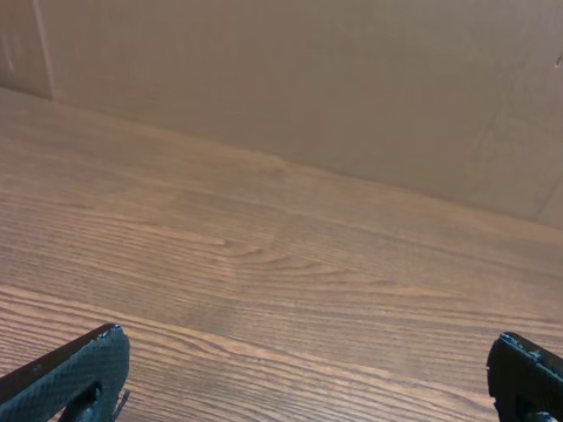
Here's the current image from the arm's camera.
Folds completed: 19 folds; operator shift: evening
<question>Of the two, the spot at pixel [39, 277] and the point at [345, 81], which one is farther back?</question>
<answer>The point at [345, 81]</answer>
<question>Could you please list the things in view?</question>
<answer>Wooden surface, plain brownish panel, two dark gripper fingers</answer>
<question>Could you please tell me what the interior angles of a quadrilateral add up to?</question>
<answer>The interior angles of a quadrilateral add up to 360 degrees.</answer>
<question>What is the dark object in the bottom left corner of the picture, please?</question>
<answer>A gripper finger</answer>
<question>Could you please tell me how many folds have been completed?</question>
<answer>19 folds</answer>
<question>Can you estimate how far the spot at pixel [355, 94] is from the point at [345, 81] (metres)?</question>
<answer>0.024 m</answer>
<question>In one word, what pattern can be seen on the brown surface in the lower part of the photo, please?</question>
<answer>Woodgrain</answer>
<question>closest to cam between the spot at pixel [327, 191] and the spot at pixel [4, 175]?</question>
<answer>The spot at pixel [4, 175]</answer>
